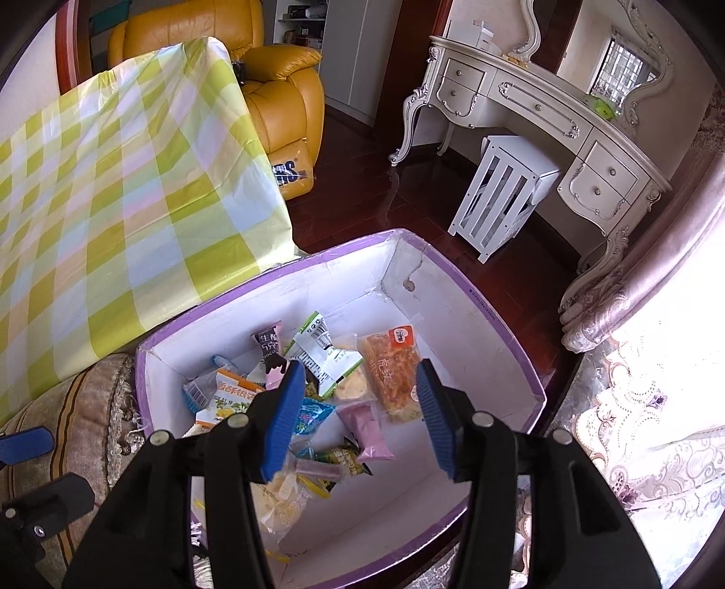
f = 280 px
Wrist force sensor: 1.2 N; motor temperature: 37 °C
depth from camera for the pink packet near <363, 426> Approximately 26.1 cm
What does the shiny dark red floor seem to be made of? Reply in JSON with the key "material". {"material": "wood"}
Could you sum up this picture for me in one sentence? A black two-fingered gripper with blue tips hovers over an open container of assorted packets in a furnished room.
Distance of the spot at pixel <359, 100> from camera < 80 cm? No
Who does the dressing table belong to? Can't tell from the photo.
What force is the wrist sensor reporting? The wrist sensor is reporting 1.2 N.
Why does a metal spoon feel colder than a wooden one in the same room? Metal conducts heat away from your hand faster than wood does.
